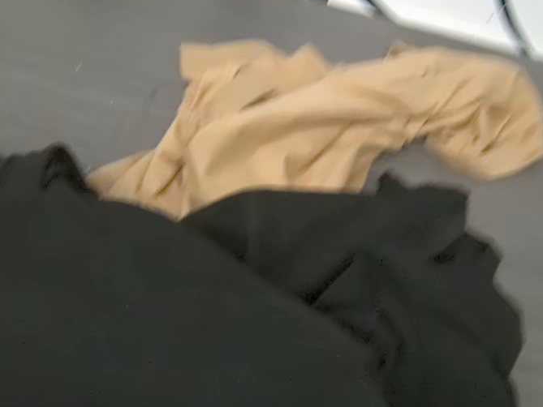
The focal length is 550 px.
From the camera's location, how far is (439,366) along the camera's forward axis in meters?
0.23

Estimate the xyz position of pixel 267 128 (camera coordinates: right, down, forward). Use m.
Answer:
(-0.003, -0.043, 0.337)

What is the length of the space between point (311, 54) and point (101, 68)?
0.541 feet

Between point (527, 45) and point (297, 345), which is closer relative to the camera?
point (297, 345)

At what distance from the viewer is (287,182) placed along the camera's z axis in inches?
13.58

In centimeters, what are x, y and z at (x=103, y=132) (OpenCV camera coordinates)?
(-12.0, -4.7, 38.6)

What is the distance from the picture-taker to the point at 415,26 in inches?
22.32

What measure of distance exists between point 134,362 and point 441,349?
13.4 centimetres

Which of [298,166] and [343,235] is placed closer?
[343,235]

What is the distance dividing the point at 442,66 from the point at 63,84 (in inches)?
11.51

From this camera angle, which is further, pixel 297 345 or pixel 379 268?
pixel 379 268

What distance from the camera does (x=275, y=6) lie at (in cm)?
52.9

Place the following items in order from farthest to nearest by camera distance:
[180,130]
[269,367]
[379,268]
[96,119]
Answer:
[96,119] > [180,130] > [379,268] > [269,367]

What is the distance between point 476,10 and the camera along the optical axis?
0.57 m

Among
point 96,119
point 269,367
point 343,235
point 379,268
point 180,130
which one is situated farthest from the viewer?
point 96,119

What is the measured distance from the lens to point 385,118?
390 millimetres

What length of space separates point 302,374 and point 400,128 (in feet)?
0.83

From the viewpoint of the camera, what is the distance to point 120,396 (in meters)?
0.18

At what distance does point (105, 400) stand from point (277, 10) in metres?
0.42

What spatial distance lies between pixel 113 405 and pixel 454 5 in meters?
0.53

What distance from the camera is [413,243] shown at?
33.1 centimetres

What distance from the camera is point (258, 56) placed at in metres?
0.44

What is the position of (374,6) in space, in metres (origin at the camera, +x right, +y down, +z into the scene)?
(0.109, -0.196, 0.585)
